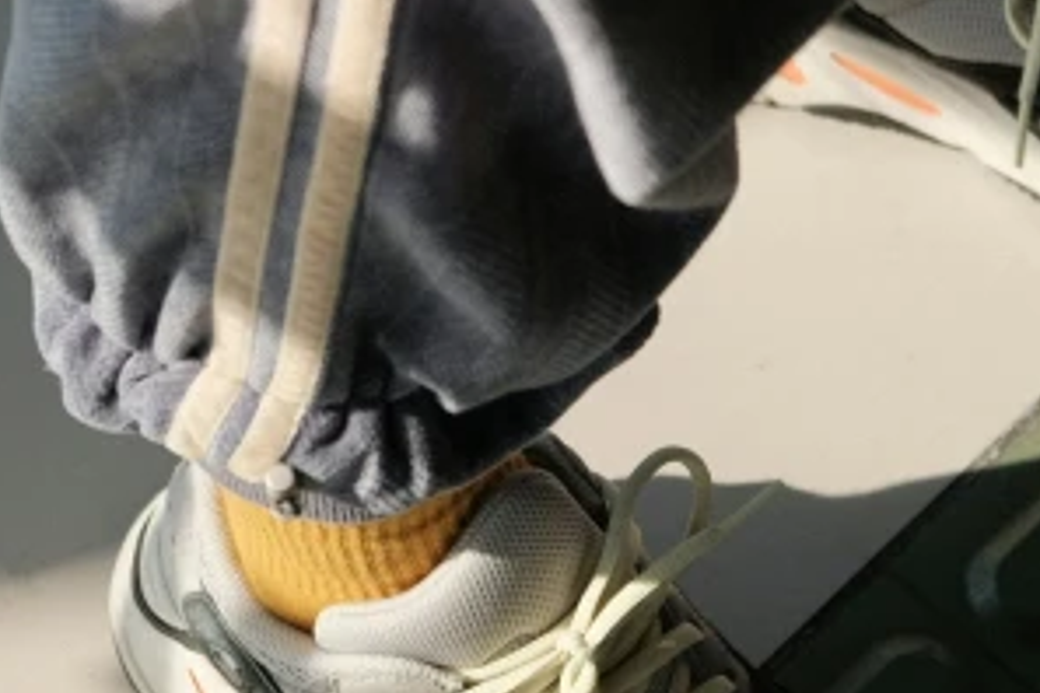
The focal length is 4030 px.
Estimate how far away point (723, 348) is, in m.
1.269
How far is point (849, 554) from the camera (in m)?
1.248
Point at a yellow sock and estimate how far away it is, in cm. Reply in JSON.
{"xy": [344, 551], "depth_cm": 106.1}
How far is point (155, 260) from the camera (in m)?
0.908
